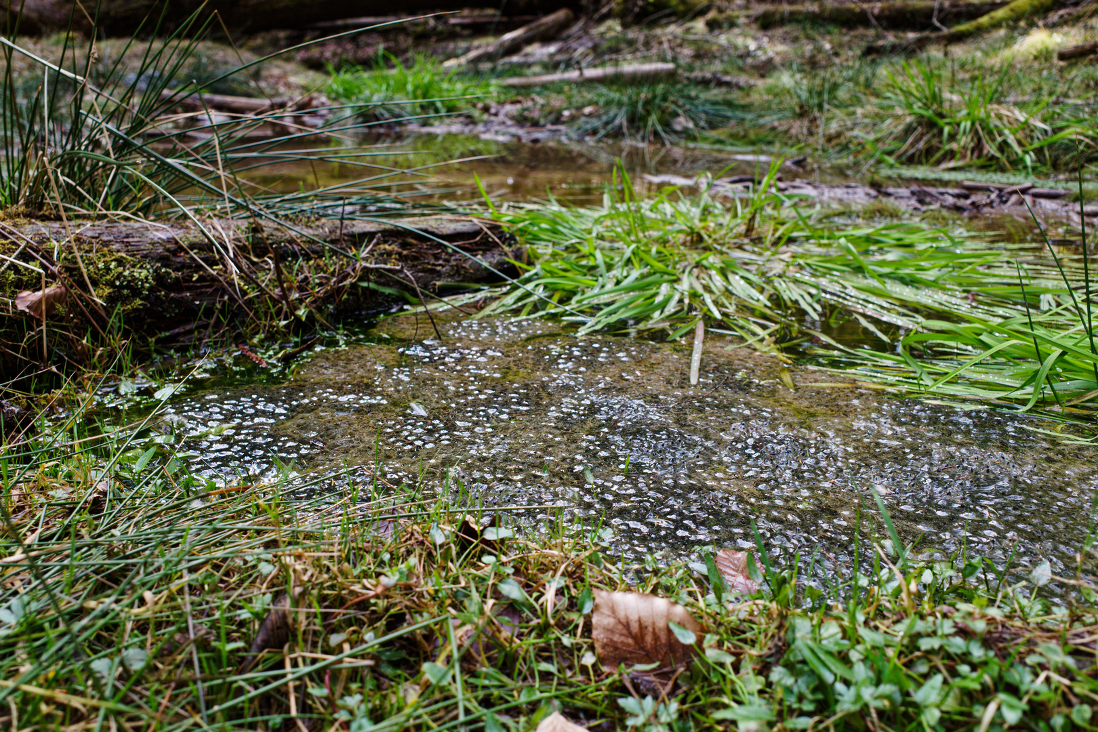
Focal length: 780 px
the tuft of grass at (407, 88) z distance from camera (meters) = 1.941
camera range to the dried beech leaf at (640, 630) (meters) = 0.520
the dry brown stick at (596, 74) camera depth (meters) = 2.008
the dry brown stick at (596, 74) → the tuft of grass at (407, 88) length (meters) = 0.482
